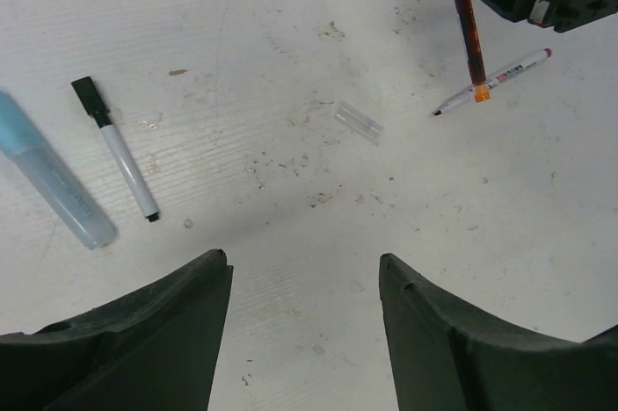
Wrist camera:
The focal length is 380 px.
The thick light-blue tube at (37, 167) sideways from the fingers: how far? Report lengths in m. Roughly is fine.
0.17 to the left
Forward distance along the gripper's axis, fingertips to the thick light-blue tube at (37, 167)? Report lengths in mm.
90
